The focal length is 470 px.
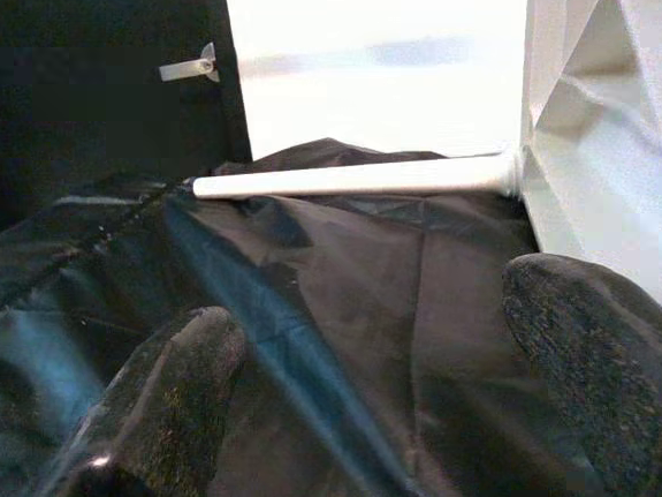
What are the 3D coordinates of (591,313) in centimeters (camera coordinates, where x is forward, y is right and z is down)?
(7.2, 4.0, 1.0)

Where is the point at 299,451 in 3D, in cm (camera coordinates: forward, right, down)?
(22.1, -1.5, 9.6)

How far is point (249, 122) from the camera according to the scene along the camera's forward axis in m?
0.69

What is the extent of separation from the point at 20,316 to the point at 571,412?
1.211 feet

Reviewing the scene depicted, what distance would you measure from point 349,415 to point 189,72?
632mm

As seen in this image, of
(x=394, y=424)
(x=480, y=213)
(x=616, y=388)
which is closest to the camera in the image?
(x=616, y=388)

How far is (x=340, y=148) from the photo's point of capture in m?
0.66

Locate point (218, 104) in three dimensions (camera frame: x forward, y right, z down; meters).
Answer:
(0.722, -0.176, -0.225)

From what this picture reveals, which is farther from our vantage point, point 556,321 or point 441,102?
point 441,102

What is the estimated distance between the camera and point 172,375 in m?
0.07

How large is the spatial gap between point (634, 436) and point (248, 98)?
67.4cm

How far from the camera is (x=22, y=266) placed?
41.1 centimetres

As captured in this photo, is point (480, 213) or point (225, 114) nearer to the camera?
point (480, 213)

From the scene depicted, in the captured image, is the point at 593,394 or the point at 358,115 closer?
the point at 593,394

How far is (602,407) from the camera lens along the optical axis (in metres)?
0.07

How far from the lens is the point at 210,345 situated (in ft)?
0.27

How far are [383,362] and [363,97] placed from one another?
442 mm

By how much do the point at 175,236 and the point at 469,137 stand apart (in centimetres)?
39.1

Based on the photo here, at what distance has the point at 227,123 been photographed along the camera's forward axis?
2.312 ft

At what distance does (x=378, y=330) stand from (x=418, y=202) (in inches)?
8.95

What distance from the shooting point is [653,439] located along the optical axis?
0.06 metres

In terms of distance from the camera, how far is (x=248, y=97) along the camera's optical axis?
671mm

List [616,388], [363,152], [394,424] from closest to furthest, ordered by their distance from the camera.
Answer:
[616,388] → [394,424] → [363,152]
